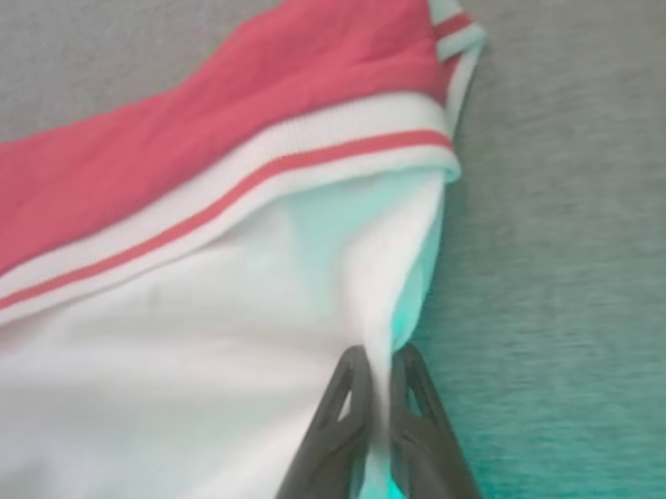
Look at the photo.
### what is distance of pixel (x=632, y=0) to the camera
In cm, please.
11.8 cm

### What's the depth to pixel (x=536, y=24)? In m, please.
0.124 m

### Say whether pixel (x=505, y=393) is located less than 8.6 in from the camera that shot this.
yes

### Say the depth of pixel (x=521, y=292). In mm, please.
100 mm

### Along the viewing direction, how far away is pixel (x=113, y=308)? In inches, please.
4.7 in

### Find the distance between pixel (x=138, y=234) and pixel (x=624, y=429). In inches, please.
4.8 in

